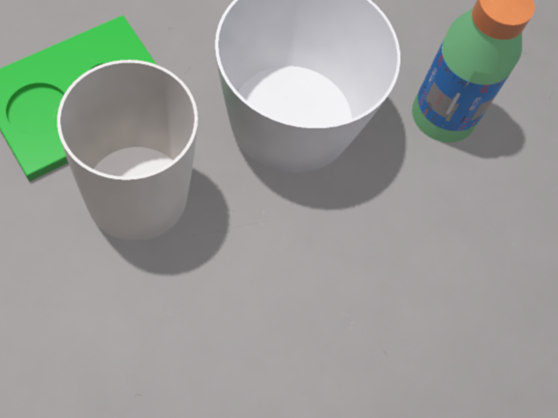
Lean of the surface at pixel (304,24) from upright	9 degrees
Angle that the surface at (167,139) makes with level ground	86 degrees
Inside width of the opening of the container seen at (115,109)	0.068 m
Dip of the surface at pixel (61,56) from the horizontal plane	0 degrees
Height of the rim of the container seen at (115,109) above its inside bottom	0.085 m
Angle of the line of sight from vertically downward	25 degrees
